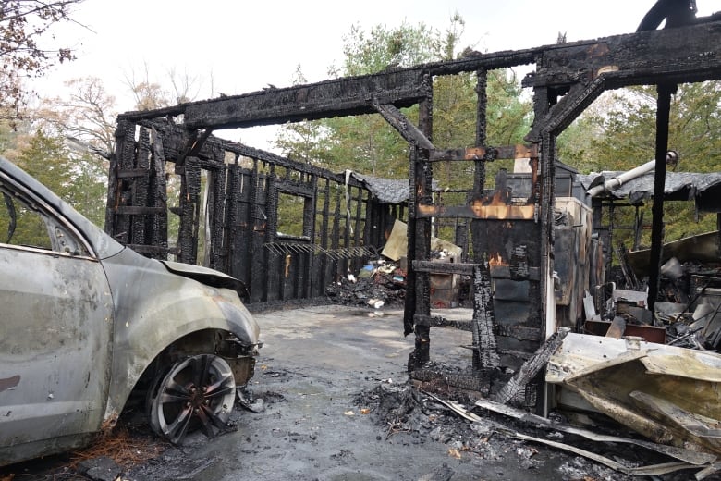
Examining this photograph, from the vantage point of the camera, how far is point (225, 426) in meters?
3.69

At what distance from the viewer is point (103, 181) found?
25484mm

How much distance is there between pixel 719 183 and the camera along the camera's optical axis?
900 cm

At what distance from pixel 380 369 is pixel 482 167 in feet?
9.88

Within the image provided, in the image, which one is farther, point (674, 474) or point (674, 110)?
point (674, 110)

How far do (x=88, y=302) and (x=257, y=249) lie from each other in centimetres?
852

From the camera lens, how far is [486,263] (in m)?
4.43

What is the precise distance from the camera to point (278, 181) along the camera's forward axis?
11.7 metres

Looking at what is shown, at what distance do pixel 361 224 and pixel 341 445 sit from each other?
12632 millimetres

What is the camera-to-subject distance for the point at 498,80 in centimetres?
2289

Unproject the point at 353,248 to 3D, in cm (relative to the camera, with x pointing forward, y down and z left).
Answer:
(1522, 27, 24)

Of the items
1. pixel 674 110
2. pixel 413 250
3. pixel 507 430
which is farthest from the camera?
pixel 674 110

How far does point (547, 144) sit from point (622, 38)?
1.16 metres

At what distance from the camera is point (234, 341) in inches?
150

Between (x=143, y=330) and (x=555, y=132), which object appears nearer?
(x=143, y=330)

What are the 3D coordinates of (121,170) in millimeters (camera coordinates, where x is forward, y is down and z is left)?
(7285, -1159, 3968)

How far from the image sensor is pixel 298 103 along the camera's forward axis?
5594mm

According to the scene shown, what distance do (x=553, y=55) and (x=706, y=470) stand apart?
3.66m

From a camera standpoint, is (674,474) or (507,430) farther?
(507,430)

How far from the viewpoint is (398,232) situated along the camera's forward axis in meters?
16.1

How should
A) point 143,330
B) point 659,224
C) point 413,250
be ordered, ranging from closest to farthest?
point 143,330 < point 413,250 < point 659,224

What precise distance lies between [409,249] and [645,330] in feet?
12.9

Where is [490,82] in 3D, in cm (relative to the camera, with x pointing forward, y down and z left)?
(2362, -849, -699)
